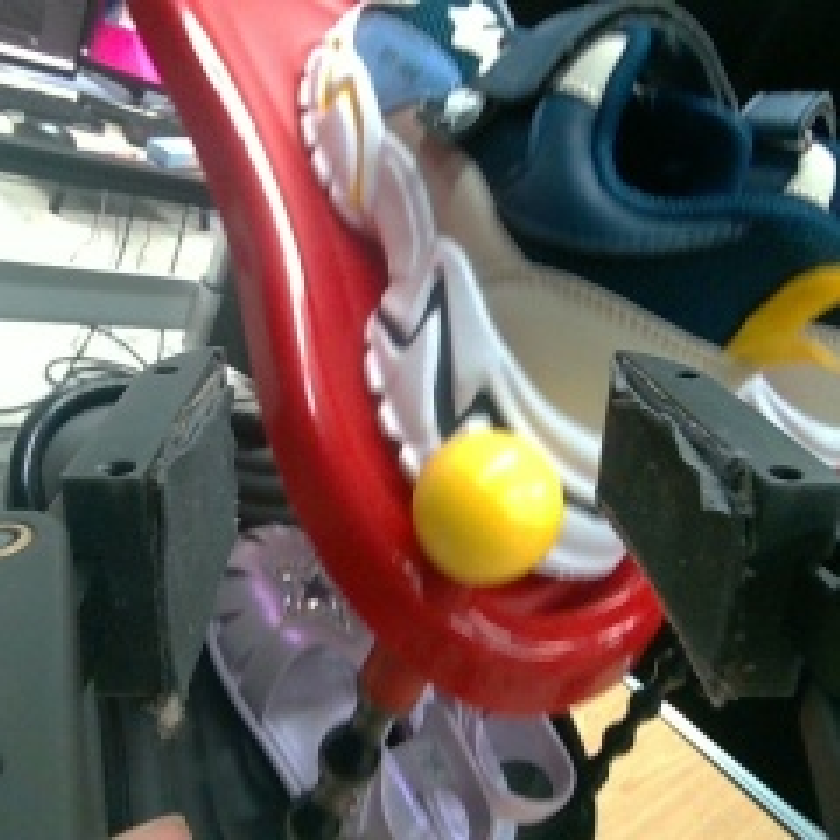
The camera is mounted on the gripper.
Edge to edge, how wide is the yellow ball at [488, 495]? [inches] My estimate is 1.2 in.
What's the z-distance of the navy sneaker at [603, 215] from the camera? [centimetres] Roughly 16.1 cm.
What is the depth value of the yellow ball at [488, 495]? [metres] 0.151 m.
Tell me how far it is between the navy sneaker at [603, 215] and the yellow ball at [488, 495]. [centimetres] My estimate is 6.5 cm.
